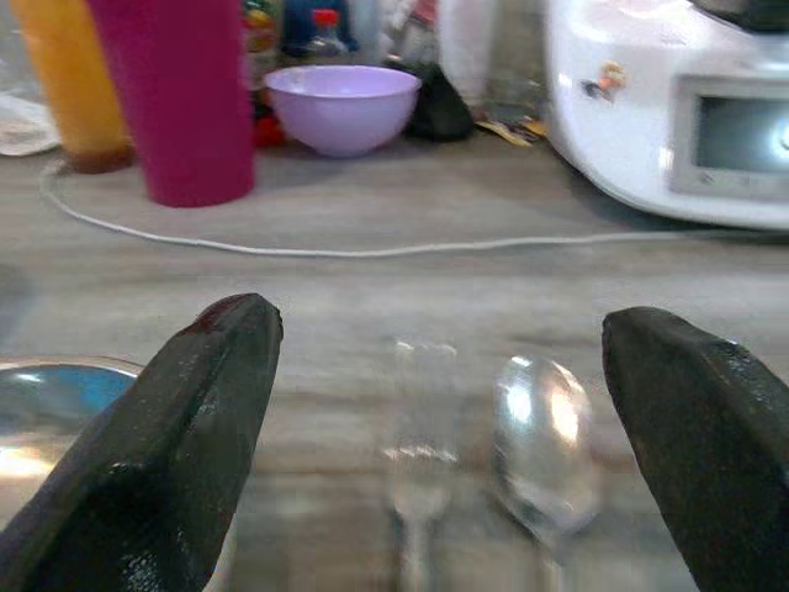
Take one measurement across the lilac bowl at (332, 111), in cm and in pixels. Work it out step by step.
True span ≈ 12.1 cm
Opposite edges: (275, 111), (412, 111)
Span in the image = 412 - 275 = 137 px
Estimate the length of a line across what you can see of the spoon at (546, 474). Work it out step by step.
True span ≈ 3.5 cm
Opposite edges: (493, 474), (599, 474)
Span in the image = 599 - 493 = 106 px
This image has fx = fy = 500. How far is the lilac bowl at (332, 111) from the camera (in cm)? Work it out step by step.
Distance = focal length · true span / span in the image = 500 · 12.1 / 137 = 44.2 cm
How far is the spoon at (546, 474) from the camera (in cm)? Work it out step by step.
Distance = focal length · true span / span in the image = 500 · 3.5 / 106 = 16.5 cm
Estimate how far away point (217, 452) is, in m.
0.069
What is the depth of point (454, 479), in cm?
18.1
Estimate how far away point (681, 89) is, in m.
0.340
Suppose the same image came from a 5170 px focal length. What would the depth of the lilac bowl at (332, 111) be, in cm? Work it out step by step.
Distance = focal length · true span / span in the image = 5170 · 12.1 / 137 = 456.6 cm
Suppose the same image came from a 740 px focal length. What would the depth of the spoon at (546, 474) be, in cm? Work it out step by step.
Distance = focal length · true span / span in the image = 740 · 3.5 / 106 = 24.4 cm
